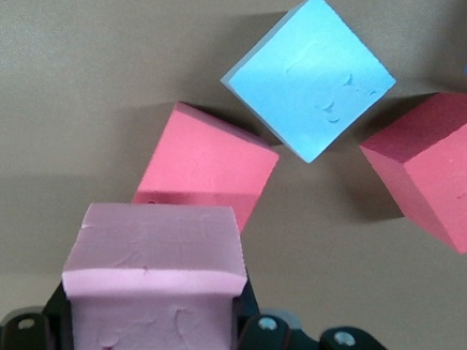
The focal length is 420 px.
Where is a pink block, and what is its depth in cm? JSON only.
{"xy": [448, 161], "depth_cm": 21.2}
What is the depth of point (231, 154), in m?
0.213
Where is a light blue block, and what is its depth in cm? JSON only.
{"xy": [310, 78], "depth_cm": 20.6}
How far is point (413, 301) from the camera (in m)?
0.289
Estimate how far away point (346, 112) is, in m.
0.209
